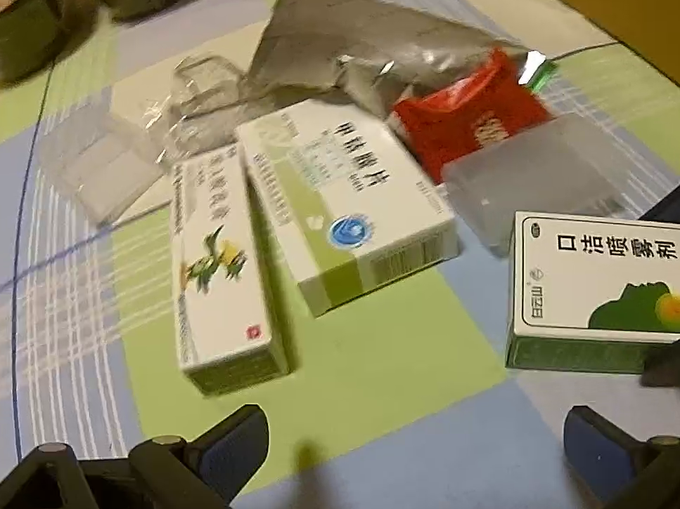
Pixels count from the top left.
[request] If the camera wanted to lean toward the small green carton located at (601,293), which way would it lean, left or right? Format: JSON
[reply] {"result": "right"}
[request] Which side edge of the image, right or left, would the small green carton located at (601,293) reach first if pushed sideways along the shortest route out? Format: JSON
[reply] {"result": "right"}
